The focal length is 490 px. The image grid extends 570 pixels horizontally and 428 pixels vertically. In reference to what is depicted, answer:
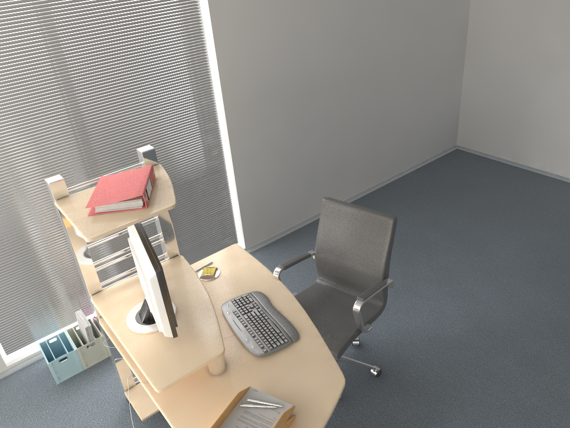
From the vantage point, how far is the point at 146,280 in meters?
2.13

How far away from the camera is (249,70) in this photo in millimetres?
3765

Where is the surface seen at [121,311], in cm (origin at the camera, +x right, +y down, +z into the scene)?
(-83, 50, 250)

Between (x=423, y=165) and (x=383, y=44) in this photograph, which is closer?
(x=383, y=44)

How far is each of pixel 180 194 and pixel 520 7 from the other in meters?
3.72

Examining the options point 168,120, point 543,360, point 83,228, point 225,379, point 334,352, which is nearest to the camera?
point 83,228

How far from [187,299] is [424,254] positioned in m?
2.35

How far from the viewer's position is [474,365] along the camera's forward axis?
10.3ft

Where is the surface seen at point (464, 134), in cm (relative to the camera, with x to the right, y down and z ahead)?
(211, -94, 581)

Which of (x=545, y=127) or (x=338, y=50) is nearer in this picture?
(x=338, y=50)

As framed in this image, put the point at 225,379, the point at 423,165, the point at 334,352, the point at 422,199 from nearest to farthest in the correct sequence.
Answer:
1. the point at 225,379
2. the point at 334,352
3. the point at 422,199
4. the point at 423,165

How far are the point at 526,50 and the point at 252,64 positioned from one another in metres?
2.90

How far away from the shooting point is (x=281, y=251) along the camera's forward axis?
440 centimetres

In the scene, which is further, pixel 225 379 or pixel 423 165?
pixel 423 165

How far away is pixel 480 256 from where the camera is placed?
161 inches

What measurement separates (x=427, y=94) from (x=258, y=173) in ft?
7.39

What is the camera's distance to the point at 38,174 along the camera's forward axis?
3148 mm

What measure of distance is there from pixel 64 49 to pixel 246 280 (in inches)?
69.7

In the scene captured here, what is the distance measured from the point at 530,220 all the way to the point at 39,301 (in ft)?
13.5

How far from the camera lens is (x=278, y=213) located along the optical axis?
4.50 m

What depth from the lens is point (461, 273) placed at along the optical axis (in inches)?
155

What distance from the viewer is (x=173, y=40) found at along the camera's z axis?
11.1ft

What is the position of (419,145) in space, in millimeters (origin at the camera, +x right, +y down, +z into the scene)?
(1502, -765, 5493)
